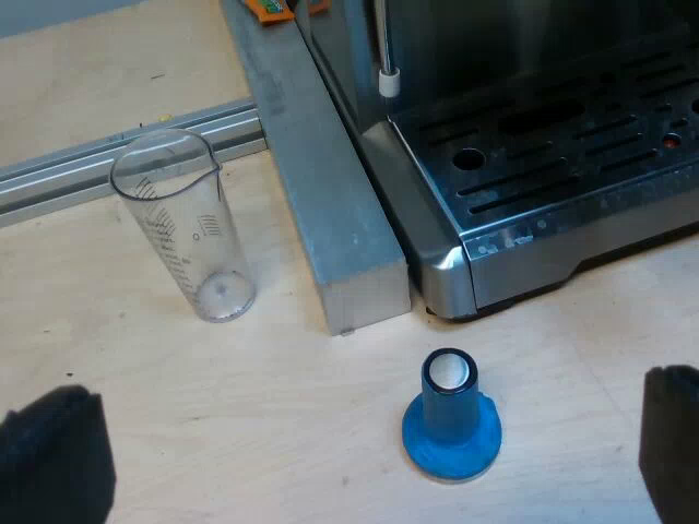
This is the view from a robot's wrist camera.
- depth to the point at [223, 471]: 34.9 cm
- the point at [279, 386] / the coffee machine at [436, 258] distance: 11.6 cm
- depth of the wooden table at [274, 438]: 35.7 cm
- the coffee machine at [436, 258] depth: 35.4 cm
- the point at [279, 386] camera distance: 37.7 cm
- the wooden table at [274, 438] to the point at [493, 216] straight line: 16.9 cm
